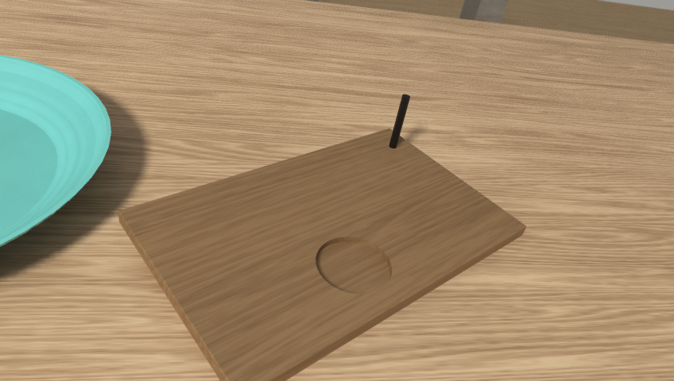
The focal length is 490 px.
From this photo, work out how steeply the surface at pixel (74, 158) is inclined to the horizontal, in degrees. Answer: About 33°
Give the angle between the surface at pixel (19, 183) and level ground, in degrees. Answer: About 0°
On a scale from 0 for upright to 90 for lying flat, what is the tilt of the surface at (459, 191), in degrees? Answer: About 90°
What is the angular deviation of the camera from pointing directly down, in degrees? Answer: About 53°
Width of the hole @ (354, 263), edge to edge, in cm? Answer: About 4 cm
